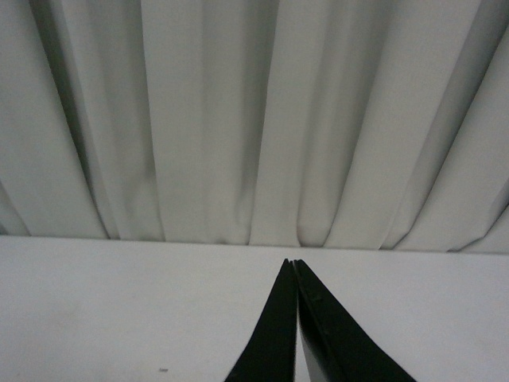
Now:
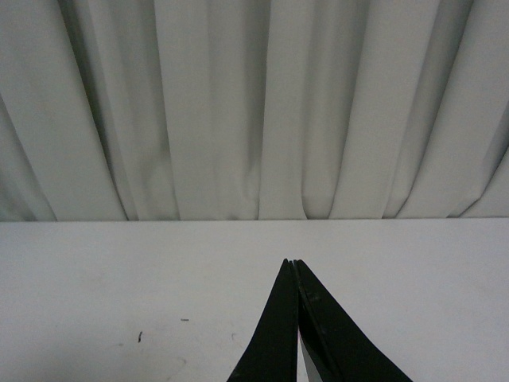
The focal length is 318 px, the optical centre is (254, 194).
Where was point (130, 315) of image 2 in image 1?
[103, 360]
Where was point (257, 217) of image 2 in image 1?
[247, 243]
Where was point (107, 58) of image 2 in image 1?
[86, 71]
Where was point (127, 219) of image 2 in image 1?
[108, 237]
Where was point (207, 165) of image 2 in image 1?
[197, 190]
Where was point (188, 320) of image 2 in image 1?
[167, 370]
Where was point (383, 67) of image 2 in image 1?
[398, 102]
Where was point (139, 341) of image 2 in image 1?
out of view
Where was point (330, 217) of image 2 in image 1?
[325, 246]
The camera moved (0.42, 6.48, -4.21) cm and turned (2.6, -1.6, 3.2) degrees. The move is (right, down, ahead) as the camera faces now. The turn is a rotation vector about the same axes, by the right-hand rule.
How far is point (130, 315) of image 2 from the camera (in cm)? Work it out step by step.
Match in image 1: (103, 360)
Lens distortion: small
Without the rotation = (103, 360) rotated by (-2.6, 1.6, -3.2) degrees = (120, 385)
Disparity in y = 385 − 315 = 70 px
Pixels from centre = 385 − 194 = 191 px
Depth = (focal length × move down − pixels from centre × move ahead) / disparity = (318 × 6.48 − 191 × (-4.21)) / 70 = (2060.64 − (-804.11)) / 70 = 2864.75 / 70 = 40.9 cm
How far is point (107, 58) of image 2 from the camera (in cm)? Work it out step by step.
Match in image 1: (86, 71)
Lens distortion: small
Without the rotation = (86, 71) rotated by (-2.6, 1.6, -3.2) degrees = (94, 98)
Disparity in y = 98 − 58 = 40 px
Pixels from centre = 98 − 194 = -96 px
Depth = (focal length × move down − pixels from centre × move ahead) / disparity = (318 × 6.48 − (-96) × (-4.21)) / 40 = (2060.64 − 404.16) / 40 = 1656.48 / 40 = 41.4 cm
